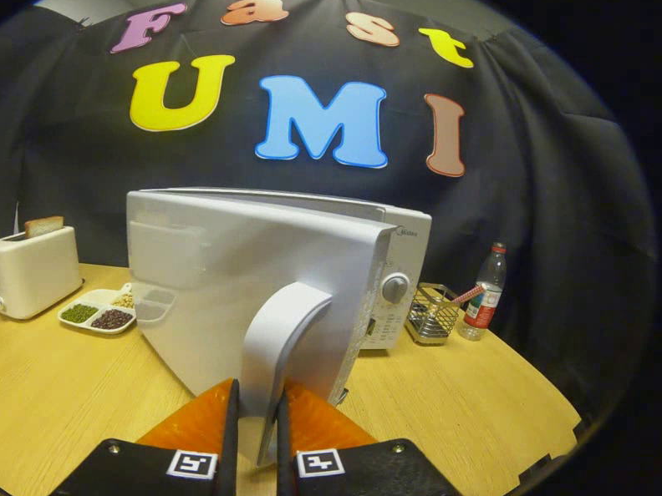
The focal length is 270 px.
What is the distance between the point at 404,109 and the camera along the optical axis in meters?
0.67

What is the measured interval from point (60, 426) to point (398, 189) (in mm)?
840

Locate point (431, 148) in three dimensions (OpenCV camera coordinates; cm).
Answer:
(30.3, -32.4, 69.8)

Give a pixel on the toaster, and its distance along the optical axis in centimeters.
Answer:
(30, 270), 23.5 centimeters

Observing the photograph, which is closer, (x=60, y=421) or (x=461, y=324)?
(x=60, y=421)

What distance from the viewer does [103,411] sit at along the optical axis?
0.515 feet

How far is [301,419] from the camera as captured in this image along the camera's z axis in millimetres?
90

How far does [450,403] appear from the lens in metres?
0.29

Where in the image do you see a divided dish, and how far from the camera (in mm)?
(98,310), 334 mm

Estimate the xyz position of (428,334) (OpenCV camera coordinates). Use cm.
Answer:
(18.0, 16.4, 44.0)

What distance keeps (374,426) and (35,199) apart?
1.05 metres

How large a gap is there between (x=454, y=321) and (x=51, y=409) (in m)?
0.62

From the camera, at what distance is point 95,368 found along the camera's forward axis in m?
0.21

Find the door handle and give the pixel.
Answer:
[278,348]

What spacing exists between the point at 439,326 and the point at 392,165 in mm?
471

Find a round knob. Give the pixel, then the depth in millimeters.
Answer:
[394,287], 358 millimeters

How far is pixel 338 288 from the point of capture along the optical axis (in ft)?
0.37

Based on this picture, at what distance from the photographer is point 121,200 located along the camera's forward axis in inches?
22.12

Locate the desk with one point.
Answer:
[2,387]

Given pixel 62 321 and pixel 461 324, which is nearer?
pixel 62 321

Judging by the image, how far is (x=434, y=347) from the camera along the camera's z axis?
43.5 centimetres
